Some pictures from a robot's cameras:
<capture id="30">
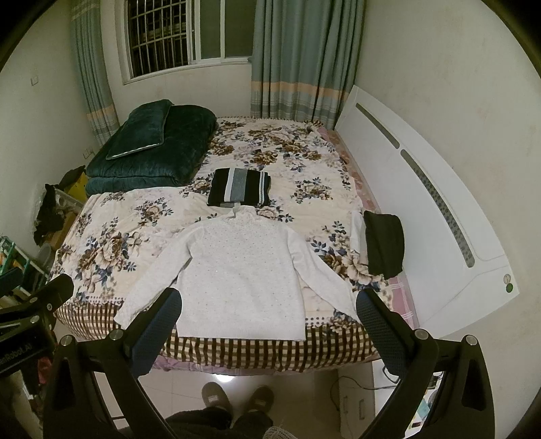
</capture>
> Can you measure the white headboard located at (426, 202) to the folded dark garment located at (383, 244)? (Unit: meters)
0.280 m
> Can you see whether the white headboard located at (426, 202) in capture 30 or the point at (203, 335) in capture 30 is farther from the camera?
The white headboard located at (426, 202) in capture 30
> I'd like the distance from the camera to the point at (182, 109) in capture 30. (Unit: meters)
1.250 m
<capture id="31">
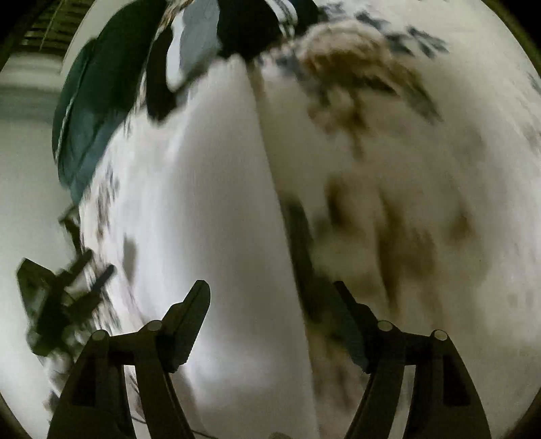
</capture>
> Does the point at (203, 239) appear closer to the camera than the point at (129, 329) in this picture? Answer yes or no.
Yes
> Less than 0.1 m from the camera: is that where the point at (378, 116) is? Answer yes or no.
No
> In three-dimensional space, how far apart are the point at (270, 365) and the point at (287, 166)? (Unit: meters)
0.197 m
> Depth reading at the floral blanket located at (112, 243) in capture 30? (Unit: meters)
0.777 m
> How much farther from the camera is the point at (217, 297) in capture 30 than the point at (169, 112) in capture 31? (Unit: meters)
0.426 m
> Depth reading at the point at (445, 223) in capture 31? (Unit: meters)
0.108 m
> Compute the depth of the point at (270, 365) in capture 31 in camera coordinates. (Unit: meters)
0.183 m
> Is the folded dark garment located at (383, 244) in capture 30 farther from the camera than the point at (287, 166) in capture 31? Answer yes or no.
Yes
